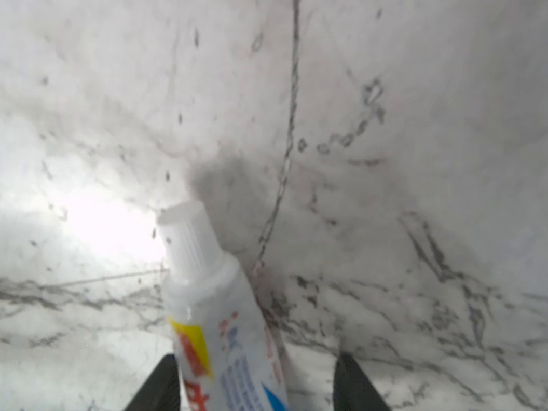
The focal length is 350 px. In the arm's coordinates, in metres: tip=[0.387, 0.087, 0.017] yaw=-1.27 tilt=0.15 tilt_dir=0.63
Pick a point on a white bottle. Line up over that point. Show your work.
White bottle: pixel (224, 346)
Where the gripper would land: (261, 378)
Error right in the picture ≈ -0.008 m
Error up in the picture ≈ 0.020 m
Picture right, in the arm's axes = (cos(yaw), sin(yaw)) = (cos(-1.27), sin(-1.27)) = (0.296, -0.955)
Picture up, in the arm's axes = (-sin(yaw), cos(yaw)) = (0.955, 0.296)
Move = error right · picture right + error up · picture up = -0.008 · (0.296, -0.955) + 0.020 · (0.955, 0.296) = (0.017, 0.014) m
New position = tip + move = (0.387, 0.087) + (0.017, 0.014) = (0.404, 0.101) m
Distance to move = √(0.017² + 0.014²) = 0.022 m
Lined up already (within 0.02 m)? 0.022 ≥ 0.02, so no
